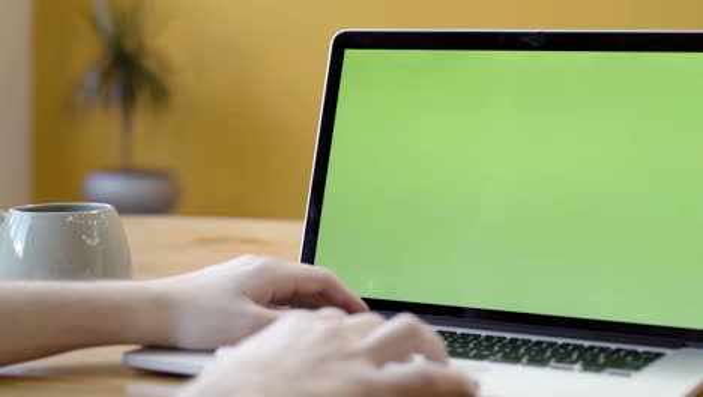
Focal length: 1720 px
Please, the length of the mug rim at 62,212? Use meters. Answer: 0.08m
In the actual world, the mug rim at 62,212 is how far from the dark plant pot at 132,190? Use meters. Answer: 2.60m
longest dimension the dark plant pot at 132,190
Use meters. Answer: 0.21m
